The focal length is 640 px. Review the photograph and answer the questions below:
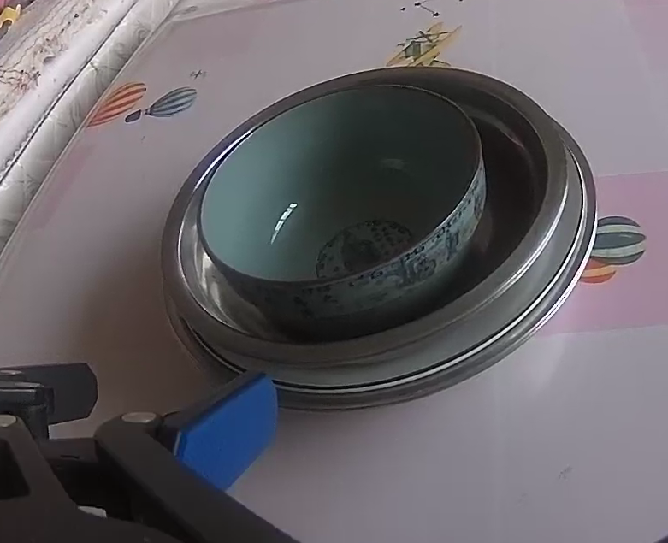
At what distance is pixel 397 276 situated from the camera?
206 mm

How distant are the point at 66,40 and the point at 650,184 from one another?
23.64 inches

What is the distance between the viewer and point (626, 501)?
195 millimetres

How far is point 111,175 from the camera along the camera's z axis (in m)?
0.431

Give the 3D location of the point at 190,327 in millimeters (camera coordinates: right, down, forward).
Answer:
(-60, 23, 258)

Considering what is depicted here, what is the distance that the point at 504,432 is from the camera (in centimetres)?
22.8

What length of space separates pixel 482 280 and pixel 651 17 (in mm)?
305

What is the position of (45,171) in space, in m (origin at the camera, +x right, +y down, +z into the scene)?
(-0.301, -0.095, 0.606)

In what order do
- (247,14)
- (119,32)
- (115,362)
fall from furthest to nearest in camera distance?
1. (119,32)
2. (247,14)
3. (115,362)

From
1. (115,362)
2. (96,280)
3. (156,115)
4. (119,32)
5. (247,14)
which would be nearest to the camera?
(115,362)

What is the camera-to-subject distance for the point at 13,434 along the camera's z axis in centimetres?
8.5

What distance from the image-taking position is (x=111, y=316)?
0.330 metres

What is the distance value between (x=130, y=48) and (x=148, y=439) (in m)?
0.783

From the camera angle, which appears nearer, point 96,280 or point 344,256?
point 344,256

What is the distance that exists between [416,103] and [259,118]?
69mm

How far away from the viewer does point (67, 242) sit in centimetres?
39.2

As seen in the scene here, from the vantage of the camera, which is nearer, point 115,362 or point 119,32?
point 115,362

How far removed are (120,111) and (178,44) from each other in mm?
104

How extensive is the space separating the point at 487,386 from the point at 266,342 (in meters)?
0.088

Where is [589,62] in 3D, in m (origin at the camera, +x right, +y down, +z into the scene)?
(0.161, -0.136, 0.373)

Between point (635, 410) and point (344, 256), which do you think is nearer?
point (635, 410)

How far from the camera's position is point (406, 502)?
0.222m

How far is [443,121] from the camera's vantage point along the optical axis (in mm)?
247
